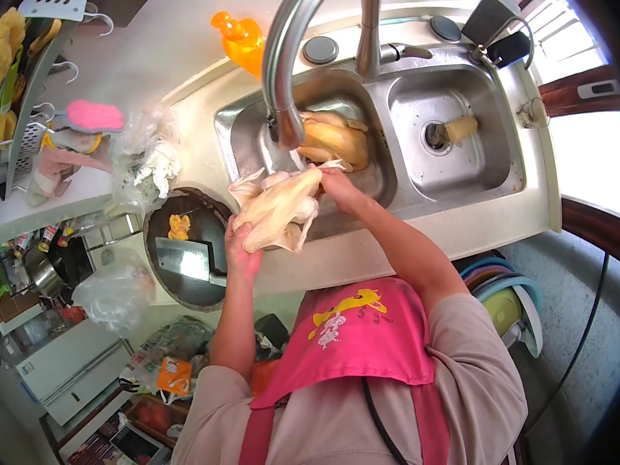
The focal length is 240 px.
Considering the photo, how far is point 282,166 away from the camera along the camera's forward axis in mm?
770

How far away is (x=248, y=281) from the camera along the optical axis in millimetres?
463

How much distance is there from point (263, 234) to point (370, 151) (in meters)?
0.44

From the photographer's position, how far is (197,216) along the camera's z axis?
22.43 inches

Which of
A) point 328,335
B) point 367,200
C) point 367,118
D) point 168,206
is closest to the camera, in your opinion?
point 328,335

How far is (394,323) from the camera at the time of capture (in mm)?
322

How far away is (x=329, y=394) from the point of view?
0.22 metres

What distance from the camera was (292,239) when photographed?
0.48 m

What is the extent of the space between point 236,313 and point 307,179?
0.30 meters

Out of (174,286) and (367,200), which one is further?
(174,286)

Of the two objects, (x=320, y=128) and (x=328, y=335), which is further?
(x=320, y=128)

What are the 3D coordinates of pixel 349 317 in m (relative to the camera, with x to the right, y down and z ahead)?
(0.063, 0.130, 0.348)

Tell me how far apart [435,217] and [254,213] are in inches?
15.47

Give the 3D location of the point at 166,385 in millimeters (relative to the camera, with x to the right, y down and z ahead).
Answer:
(-1003, 1107, 1209)

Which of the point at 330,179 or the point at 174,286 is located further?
the point at 174,286

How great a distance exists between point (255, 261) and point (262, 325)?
123.4 centimetres

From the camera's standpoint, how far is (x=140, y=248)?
750 millimetres

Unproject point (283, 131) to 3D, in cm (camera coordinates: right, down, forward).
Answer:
(-2.9, -11.8, 25.9)

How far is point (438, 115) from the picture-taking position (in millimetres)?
606

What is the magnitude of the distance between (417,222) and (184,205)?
578 millimetres

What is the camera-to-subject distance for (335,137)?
60.3cm

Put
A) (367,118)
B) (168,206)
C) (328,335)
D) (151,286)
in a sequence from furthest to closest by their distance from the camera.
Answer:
(151,286) → (367,118) → (168,206) → (328,335)

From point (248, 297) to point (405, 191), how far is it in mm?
420
